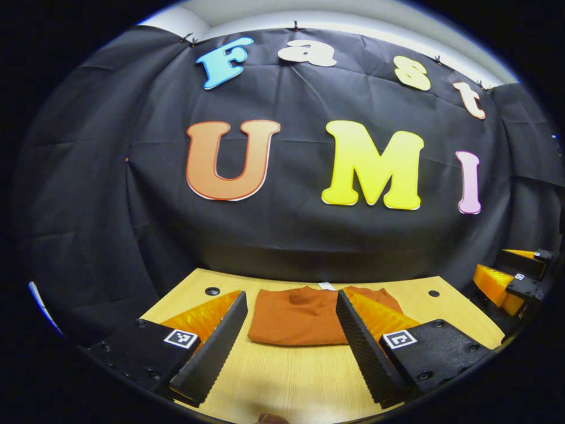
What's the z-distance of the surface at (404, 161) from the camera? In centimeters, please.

Somewhere near 53.8 cm.

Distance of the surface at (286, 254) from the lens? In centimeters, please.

Close to 62.9 cm.

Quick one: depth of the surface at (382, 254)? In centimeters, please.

59.7 cm or so.

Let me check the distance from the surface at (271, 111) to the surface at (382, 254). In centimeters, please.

Just about 69.9 cm.

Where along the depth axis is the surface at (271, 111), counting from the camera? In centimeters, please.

The camera is 57.0 cm from the surface at (271, 111).

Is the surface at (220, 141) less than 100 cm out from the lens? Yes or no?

yes

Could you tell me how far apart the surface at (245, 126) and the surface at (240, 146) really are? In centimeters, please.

I'd say 8.4 cm.

